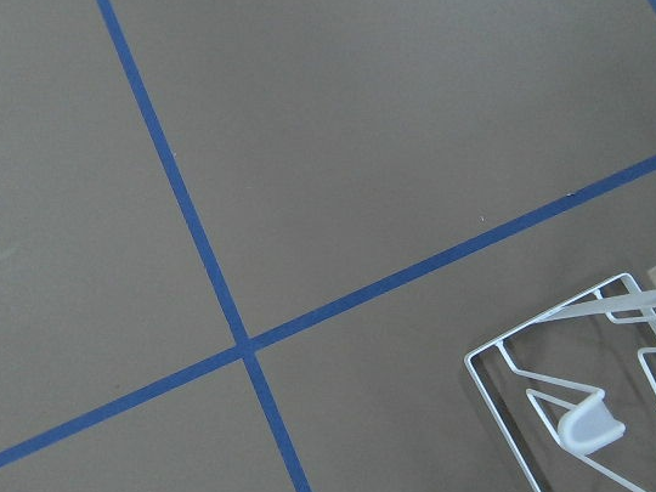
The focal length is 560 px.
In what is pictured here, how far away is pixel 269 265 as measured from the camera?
42.7 centimetres

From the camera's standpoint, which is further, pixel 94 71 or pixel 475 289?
pixel 94 71

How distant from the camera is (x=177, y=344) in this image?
0.42m

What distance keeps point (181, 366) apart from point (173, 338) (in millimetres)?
22

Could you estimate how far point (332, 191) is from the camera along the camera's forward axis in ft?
1.43

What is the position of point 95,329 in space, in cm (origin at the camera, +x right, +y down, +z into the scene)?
(-17.6, 6.3, 42.4)

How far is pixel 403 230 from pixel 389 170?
48 mm

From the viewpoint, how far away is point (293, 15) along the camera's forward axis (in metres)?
0.46

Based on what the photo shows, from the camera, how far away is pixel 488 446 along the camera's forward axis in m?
0.40

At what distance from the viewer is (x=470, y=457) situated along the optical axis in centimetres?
39.6

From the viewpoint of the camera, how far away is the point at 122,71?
1.507 feet

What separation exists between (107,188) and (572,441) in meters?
0.37

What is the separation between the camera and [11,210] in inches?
17.44

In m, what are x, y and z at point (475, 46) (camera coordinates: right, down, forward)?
(0.117, -0.158, 0.449)

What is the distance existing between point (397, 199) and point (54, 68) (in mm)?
302

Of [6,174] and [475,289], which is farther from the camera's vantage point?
[6,174]

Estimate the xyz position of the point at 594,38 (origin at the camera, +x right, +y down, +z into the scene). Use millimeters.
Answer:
(210, -164, 446)

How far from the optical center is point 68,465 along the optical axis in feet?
1.34

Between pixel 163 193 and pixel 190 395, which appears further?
pixel 163 193

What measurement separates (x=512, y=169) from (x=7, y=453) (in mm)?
431

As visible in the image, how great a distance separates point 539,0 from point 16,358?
0.49 meters
